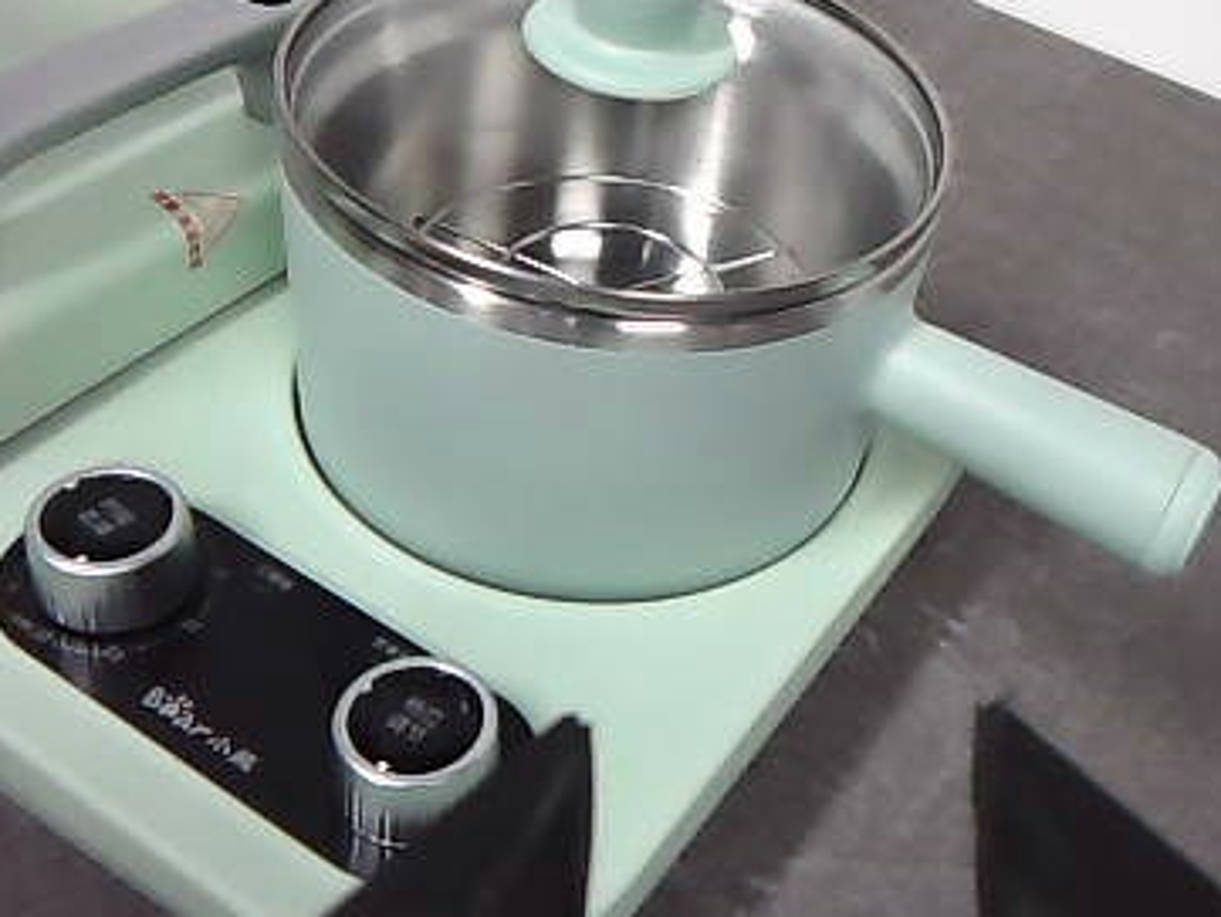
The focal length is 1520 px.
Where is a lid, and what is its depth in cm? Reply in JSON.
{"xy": [745, 181], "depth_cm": 40.4}
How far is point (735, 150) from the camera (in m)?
0.40
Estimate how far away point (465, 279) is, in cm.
30.9
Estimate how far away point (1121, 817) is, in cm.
10.0
